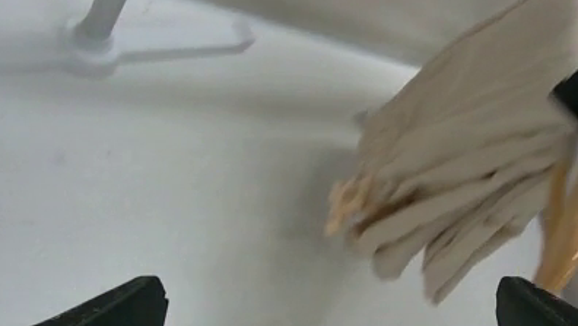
- Looking at the gripper, is the cloth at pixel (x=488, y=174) off to its left or its right? Use a full sentence.
- With the gripper as reference, the cloth sits to the right.
- What's the z-distance of the cloth from the camera (m)? A rough figure will do. Use a full sentence.
- The photo places the cloth at a depth of 0.40 m.
